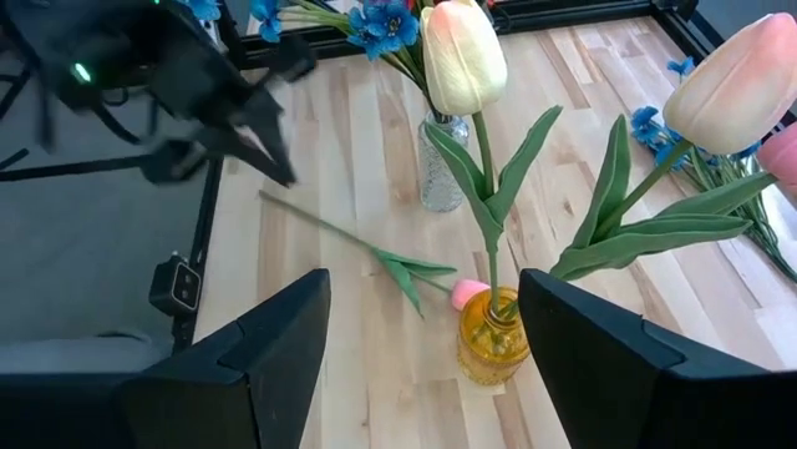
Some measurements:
**Question:** Dragging the pink tulip seen at 731,100 to the left in the image: away from the centre or toward the centre?
**Answer:** toward the centre

**Question:** Which side of the pink tulip seen at 731,100 is the inner side, facing the cream tulip seen at 463,55, in the image, right or left?
**Answer:** left

